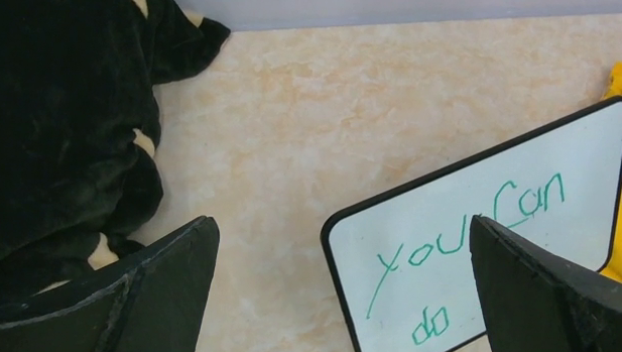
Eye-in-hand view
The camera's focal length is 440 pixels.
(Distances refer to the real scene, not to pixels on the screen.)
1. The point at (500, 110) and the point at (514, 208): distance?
Roughly 275 mm
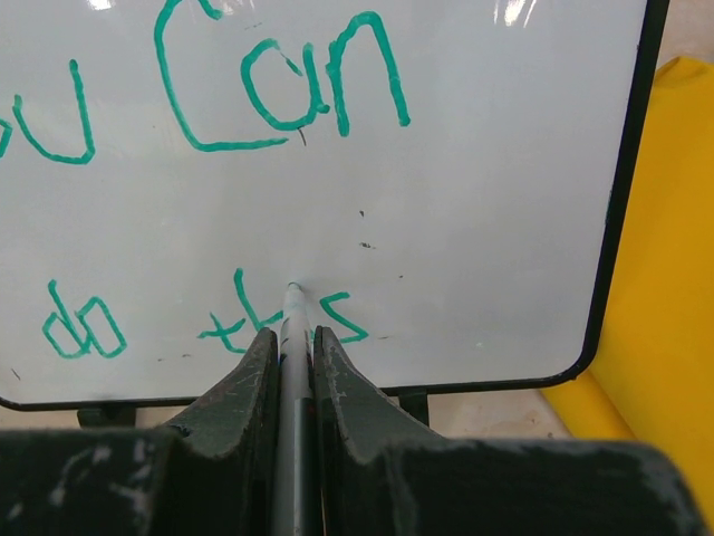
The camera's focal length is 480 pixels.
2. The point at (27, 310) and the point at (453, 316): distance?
Roughly 191 mm
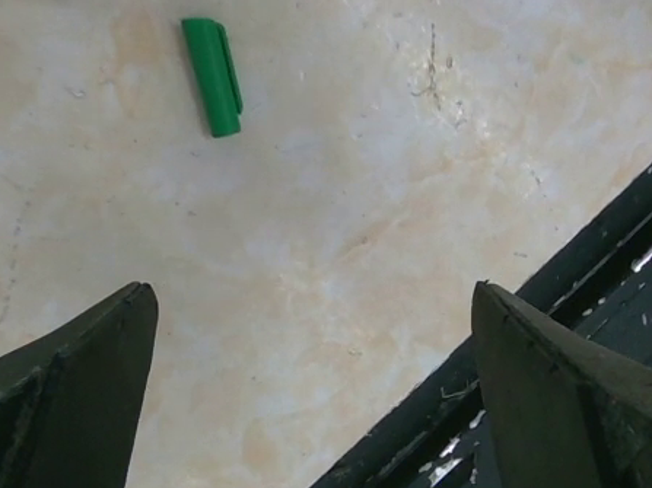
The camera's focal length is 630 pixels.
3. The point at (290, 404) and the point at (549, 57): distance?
Roughly 175 mm
